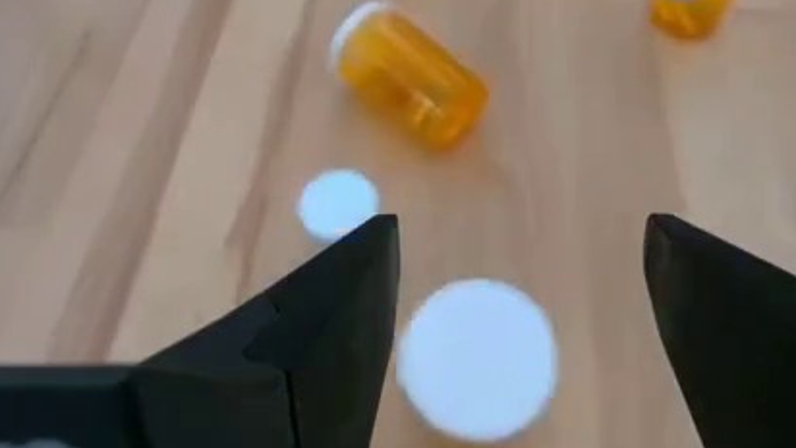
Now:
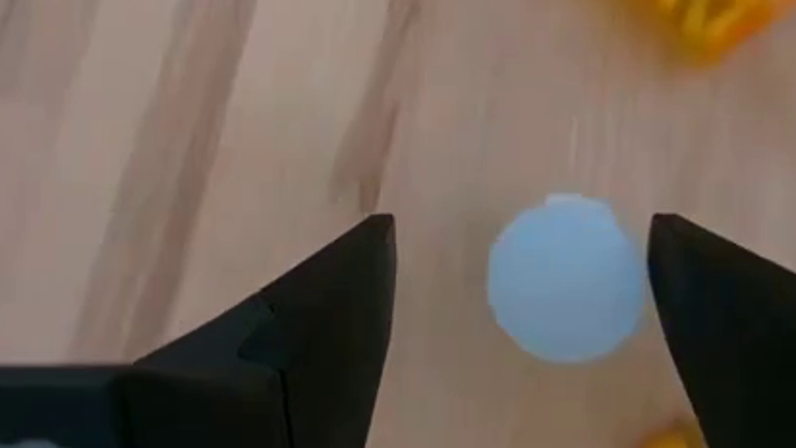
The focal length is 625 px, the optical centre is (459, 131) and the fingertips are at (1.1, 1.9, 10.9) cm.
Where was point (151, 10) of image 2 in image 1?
[109, 168]
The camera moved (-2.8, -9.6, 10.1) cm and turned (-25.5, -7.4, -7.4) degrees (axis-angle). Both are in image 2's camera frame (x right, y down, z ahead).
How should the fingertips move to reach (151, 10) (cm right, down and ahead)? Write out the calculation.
In image 1: (109, 168)
Lens distortion: small
Without the rotation = (109, 168) rotated by (25.5, 7.4, 7.4) degrees = (200, -159)
Shift in y = -159 − 10 = -169 px
Pixels from centre = -159 − 131 = -290 px
Depth = (focal length × move down − pixels from centre × move ahead) ÷ shift = (625 × (-9.6) − (-290) × 10.1) ÷ (-169) = (-6000 − (-2929)) ÷ (-169) = -3071 ÷ (-169) = 18.2 cm
Right of the camera = (x − centre x) × depth ÷ focal length = (151 − 459) × 18.2 ÷ 625 = -9.0 cm
Down from the camera = (y − centre y) × depth ÷ focal length = (10 − 131) × 18.2 ÷ 625 = -3.5 cm
From the fingertips = (right, down, depth) − fingertips = (-9.0, -3.5, 18.2) − (1.1, 1.9, 10.9) = (-10.1, -5.4, 7.3) cm
Between the fingers? no
